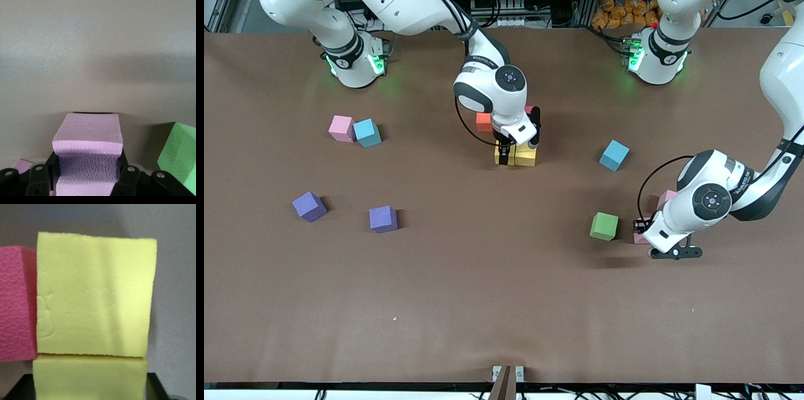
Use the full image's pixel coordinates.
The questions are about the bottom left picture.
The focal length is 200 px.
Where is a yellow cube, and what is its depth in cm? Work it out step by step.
Location: (90, 395)
Endpoints: (35, 390), (144, 390)
Span in pixels = 144 - 35 = 109 px
Real span ≈ 6.2 cm
Distance from the camera = focal length · real span / span in pixels = 200 · 6.2 / 109 = 11.4 cm
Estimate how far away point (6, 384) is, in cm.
17.7
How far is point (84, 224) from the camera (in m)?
0.152
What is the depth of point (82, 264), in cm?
10.2
